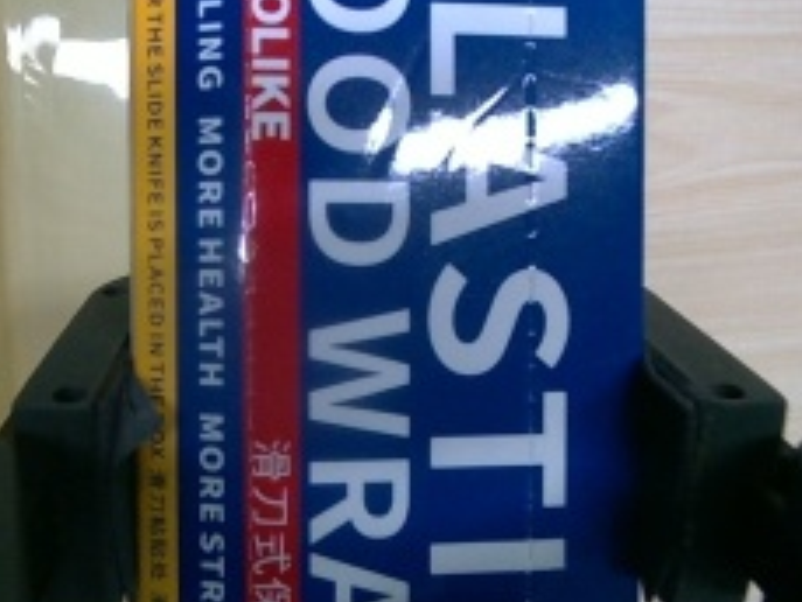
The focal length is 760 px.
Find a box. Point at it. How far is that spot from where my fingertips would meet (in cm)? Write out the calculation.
Where the fingertips would meet: pixel (355, 327), depth ≈ 11.4 cm
Box: pixel (386, 5), depth ≈ 8.0 cm
Ahead = object depth - fingertip depth = 8.0 - 11.4 = -3.4 cm
Right of the fingertips ≈ 0.0 cm
Down from the fingertips ≈ -3.6 cm
Straight-line distance = √(ahead² + right² + down²) = √((-3.4)² + 0.0² + (-3.6)²) = 5.0 cm
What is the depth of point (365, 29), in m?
0.080
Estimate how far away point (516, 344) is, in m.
0.081
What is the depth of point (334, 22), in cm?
7.9
